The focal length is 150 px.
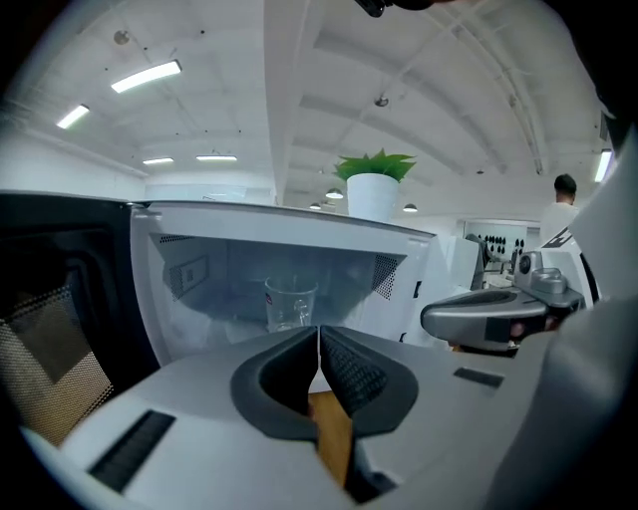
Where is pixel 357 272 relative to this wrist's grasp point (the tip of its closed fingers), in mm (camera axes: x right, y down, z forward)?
(69, -17, 180)

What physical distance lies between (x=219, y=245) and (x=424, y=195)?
7194mm

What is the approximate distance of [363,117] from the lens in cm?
262.5

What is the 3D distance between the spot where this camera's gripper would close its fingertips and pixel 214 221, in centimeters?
12.8

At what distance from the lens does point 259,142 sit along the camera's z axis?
3.707 m

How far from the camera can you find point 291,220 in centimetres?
12.9

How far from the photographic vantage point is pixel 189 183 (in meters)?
4.013

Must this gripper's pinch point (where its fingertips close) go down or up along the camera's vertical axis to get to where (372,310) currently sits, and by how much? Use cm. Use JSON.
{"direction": "down", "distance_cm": 4.0}

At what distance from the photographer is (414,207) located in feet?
16.395

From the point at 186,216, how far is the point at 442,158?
570.7 cm

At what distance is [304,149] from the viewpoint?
13.403 feet

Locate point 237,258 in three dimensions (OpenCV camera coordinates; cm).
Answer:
(-20.6, 1.2, 35.9)

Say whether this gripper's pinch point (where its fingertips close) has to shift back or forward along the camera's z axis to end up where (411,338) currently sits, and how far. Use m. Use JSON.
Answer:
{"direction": "forward", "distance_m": 0.071}

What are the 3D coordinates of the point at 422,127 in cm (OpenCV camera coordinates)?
(241.6, -294.3, 247.5)

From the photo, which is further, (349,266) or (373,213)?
(349,266)

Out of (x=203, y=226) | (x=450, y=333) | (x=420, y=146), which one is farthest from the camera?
(x=420, y=146)

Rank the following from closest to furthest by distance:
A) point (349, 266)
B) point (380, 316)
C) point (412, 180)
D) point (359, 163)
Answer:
point (380, 316)
point (359, 163)
point (349, 266)
point (412, 180)

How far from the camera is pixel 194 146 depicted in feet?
10.929

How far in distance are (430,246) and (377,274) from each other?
0.090m

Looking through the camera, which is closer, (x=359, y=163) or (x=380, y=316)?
(x=380, y=316)

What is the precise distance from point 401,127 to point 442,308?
14.351 feet

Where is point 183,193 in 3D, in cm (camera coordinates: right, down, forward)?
(-459.2, -206.3, 393.6)

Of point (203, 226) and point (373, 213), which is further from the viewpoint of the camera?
point (373, 213)

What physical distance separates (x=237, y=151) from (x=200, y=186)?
178.0 cm

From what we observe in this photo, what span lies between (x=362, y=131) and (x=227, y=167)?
176.32 inches

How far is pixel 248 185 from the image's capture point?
16.039 ft

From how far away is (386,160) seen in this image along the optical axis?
24.0cm
